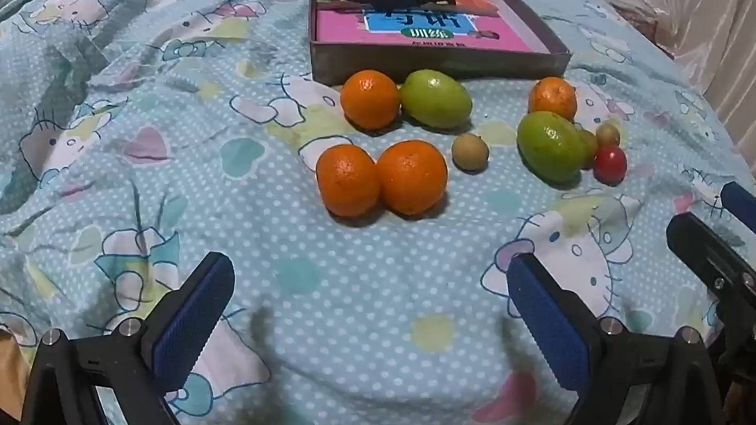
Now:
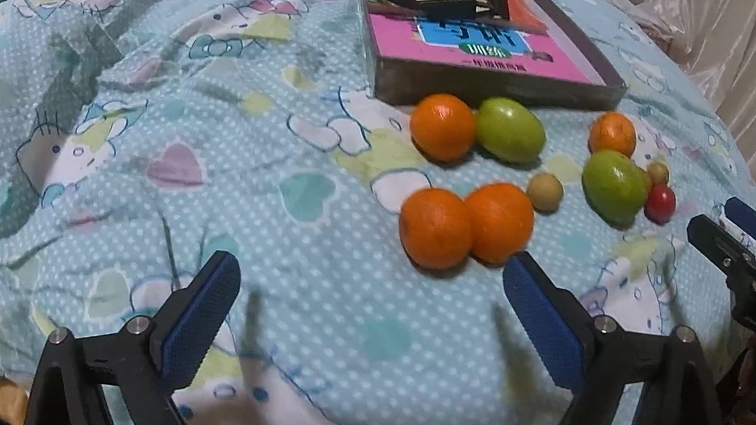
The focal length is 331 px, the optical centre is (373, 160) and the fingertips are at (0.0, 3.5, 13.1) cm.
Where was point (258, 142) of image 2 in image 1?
[209, 121]
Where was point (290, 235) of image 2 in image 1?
[224, 188]
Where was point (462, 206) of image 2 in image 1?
[365, 158]
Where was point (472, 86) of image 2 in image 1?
[409, 65]
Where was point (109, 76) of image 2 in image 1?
[97, 80]
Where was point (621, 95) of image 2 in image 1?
[566, 62]
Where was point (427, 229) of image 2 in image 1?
[330, 177]
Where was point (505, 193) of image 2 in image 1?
[415, 148]
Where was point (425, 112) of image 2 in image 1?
[351, 86]
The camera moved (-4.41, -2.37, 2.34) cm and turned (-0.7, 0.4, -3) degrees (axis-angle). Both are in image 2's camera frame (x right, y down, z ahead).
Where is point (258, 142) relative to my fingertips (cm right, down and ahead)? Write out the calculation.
Match in image 1: (209, 121)
Lens distortion: too large to triangulate
Depth ≈ 16.6 cm
Right of the camera ≈ -6.0 cm
Down from the camera ≈ -0.9 cm
From the fingertips = (right, down, depth) − fingertips = (-6.0, -0.9, 16.6) − (0.0, 3.5, 13.1) = (-6.0, -4.4, 3.5) cm
If I closed now, would that point be between the fingertips? no
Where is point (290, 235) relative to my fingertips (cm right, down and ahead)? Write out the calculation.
Match in image 1: (224, 188)
Lens distortion: too large to triangulate
Depth ≈ 13.7 cm
Right of the camera ≈ -3.6 cm
Down from the camera ≈ 3.2 cm
From the fingertips = (right, down, depth) − fingertips = (-3.6, 3.2, 13.7) − (0.0, 3.5, 13.1) = (-3.6, -0.3, 0.6) cm
If I closed now, would that point be between the fingertips? maybe
